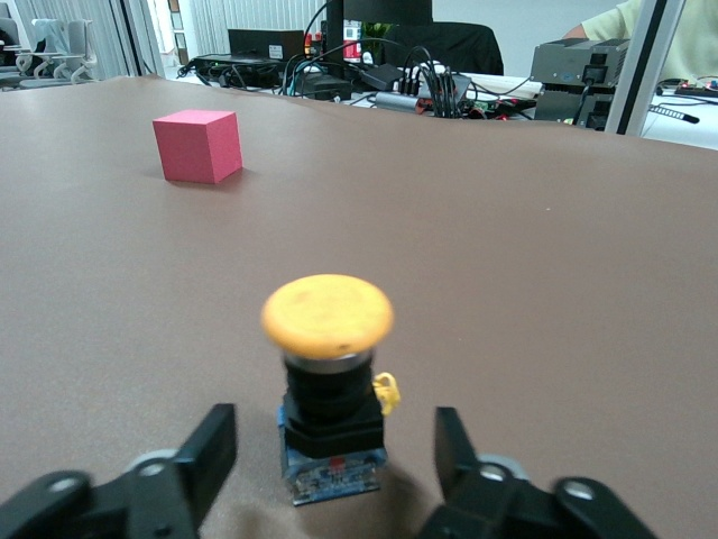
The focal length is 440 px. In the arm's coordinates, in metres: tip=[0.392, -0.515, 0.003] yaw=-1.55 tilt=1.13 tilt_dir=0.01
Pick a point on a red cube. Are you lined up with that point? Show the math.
Red cube: pixel (198, 140)
Where the gripper would land if lowered straight down: (335, 438)
Gap right in the picture ≈ -0.146 m
Gap up in the picture ≈ 0.311 m
Picture right, in the arm's axes = (cos(yaw), sin(yaw)) = (cos(-1.55), sin(-1.55)) = (0.021, -1.000)
Picture up, in the arm's axes = (-sin(yaw), cos(yaw)) = (1.000, 0.021)
Move = gap right × picture right + gap up × picture up = -0.146 × (0.021, -1.000) + 0.311 × (1.000, 0.021) = (0.308, 0.153) m
Target = tip + move = (0.392, -0.515) + (0.308, 0.153) = (0.700, -0.362) m
Length of the move = √(0.308² + 0.153²) = 0.344 m
Lined up (within 0.02 m)? 0.344 ≥ 0.02, so no
